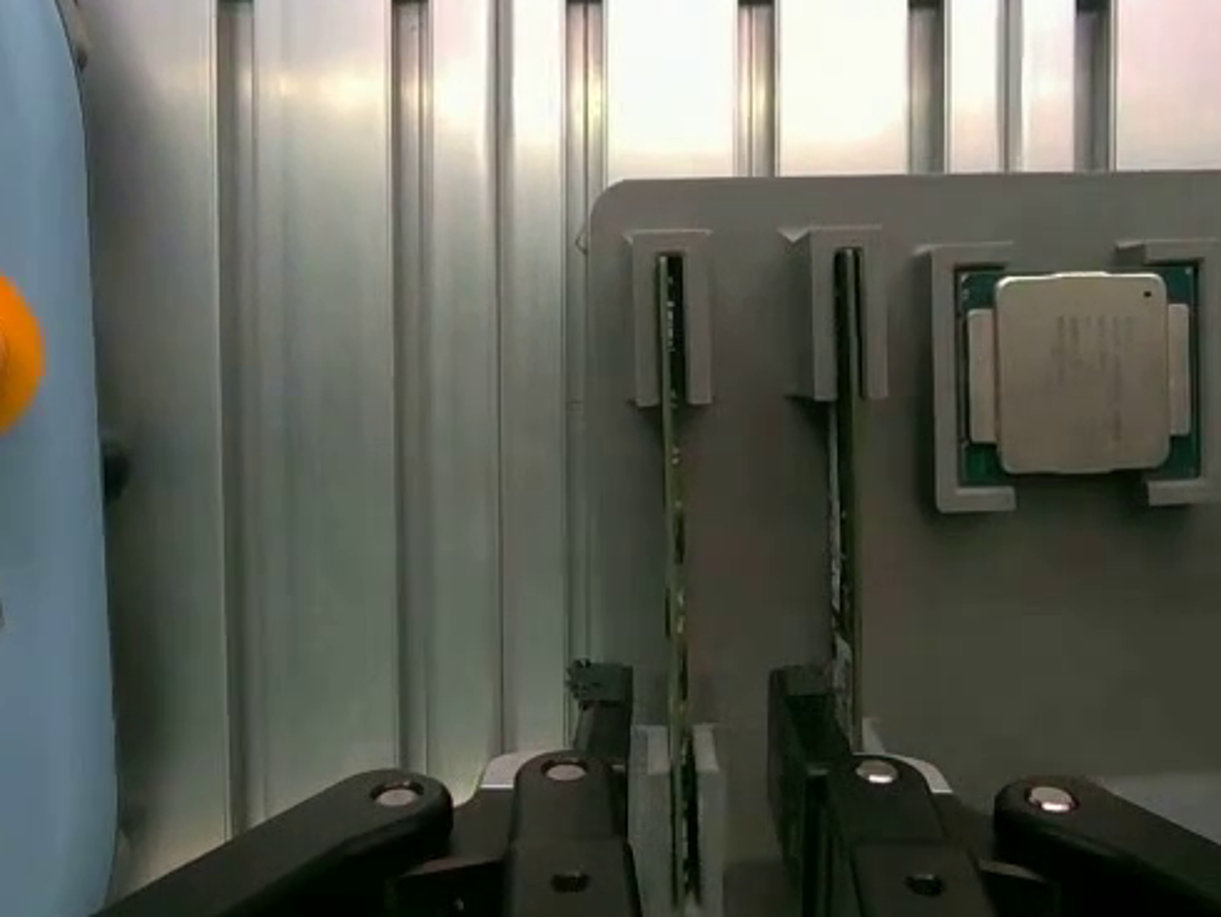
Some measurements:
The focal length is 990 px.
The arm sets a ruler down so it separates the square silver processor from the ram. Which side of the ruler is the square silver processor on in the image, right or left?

right

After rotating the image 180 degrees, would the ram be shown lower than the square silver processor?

no

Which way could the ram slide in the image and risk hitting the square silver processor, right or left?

right

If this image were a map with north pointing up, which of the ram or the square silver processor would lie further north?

the square silver processor

